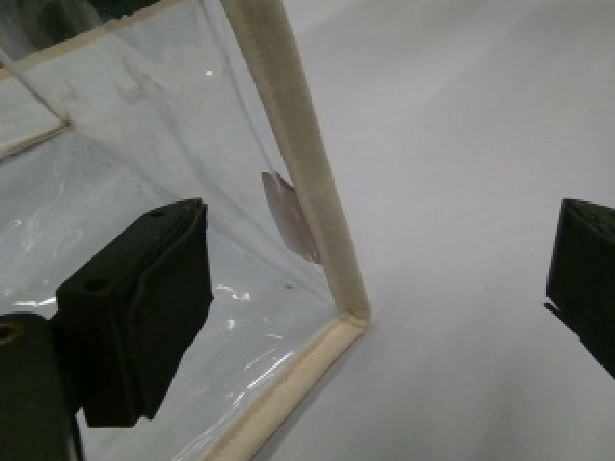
From this vantage point, how far off is the small brown label near x=287, y=217?
A. 26.7 cm
B. 14.1 cm
C. 50.4 cm
D. 7.5 cm

B

What's the camera's distance to the spot at x=545, y=260?
A. 1.6 cm
B. 7.6 cm
C. 16.4 cm
D. 3.5 cm

C

What's the depth to the spot at x=281, y=194?
A. 6.5 cm
B. 3.2 cm
C. 1.5 cm
D. 13.5 cm

D

Guess how far the spot at x=435, y=48 is from the lens.
A. 14.6 cm
B. 61.6 cm
C. 30.0 cm
D. 7.1 cm

C

Estimate the real-world distance between the small brown label near x=287, y=217 and the spot at x=154, y=194.
A. 11.8 cm
B. 8.2 cm

A

